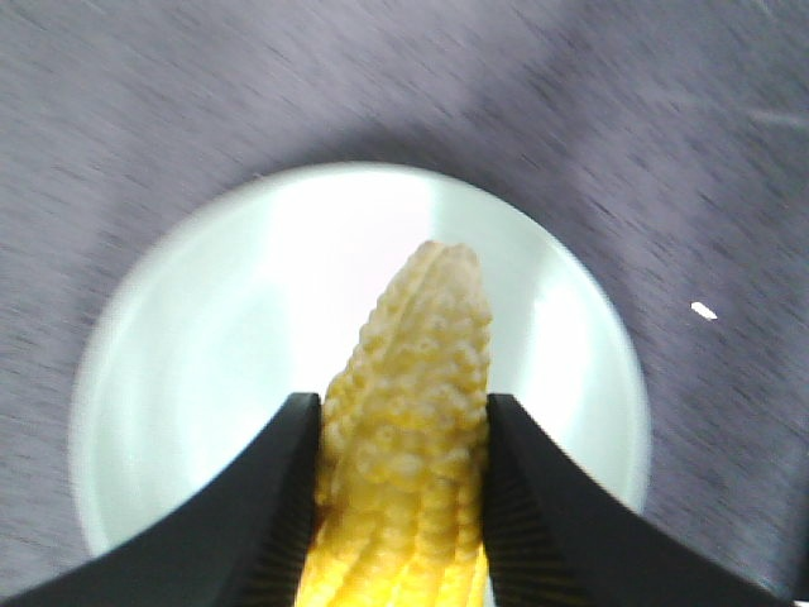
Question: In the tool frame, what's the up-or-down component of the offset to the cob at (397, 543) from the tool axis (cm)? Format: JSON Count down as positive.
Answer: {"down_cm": 0.5}

